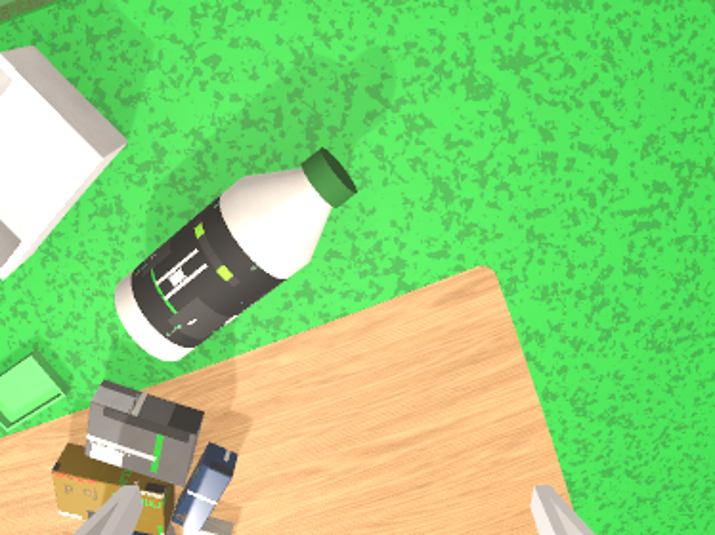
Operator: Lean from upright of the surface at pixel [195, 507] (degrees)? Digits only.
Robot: 90
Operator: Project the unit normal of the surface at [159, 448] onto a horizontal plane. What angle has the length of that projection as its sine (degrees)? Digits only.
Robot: 0
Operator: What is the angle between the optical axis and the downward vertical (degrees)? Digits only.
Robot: 23
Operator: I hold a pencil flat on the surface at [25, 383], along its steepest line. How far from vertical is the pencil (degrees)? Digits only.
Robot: 90
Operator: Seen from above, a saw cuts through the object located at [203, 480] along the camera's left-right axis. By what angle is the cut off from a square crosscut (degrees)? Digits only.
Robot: 27
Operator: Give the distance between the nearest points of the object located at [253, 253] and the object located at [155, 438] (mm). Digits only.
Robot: 61
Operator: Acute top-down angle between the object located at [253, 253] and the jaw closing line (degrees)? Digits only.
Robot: 38
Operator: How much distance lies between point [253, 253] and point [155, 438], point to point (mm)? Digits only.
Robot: 169
